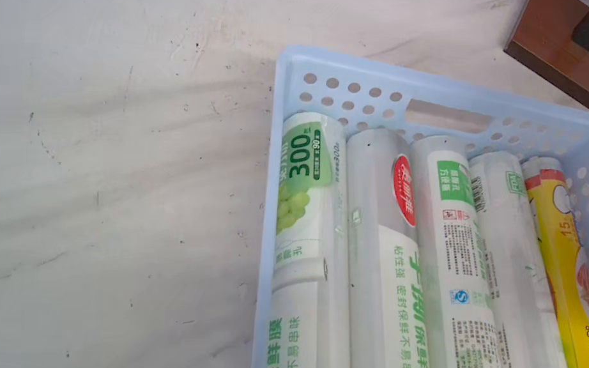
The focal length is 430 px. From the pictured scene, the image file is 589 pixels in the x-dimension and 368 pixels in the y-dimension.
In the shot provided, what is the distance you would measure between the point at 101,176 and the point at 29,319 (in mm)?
93

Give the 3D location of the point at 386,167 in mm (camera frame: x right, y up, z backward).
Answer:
(64, 10, -290)

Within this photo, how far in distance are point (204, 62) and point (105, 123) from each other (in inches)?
3.61

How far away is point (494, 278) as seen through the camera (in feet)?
0.892

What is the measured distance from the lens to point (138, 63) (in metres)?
0.363

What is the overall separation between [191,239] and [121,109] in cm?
10.9

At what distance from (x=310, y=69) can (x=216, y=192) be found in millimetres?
102

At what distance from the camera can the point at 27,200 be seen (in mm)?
292

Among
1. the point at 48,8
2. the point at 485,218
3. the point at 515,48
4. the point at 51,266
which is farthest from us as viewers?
the point at 515,48

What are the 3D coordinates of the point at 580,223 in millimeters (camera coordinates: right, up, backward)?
(225, -28, -308)

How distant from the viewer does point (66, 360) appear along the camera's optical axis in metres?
0.246

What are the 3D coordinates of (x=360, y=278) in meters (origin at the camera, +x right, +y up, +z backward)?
(0.041, -0.054, -0.254)

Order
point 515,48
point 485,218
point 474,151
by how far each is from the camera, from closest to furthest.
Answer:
1. point 485,218
2. point 474,151
3. point 515,48

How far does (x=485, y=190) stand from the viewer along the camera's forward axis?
30.6cm

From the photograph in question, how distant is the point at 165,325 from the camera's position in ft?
0.862

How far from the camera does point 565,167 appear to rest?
0.331 metres

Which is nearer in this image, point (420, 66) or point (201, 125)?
point (201, 125)

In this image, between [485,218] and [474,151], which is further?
[474,151]

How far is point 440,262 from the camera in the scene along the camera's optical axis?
0.263m

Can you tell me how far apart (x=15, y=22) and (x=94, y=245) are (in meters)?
0.182

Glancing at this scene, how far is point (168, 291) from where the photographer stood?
0.897 ft

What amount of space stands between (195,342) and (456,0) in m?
0.443

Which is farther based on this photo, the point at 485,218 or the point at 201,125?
the point at 201,125
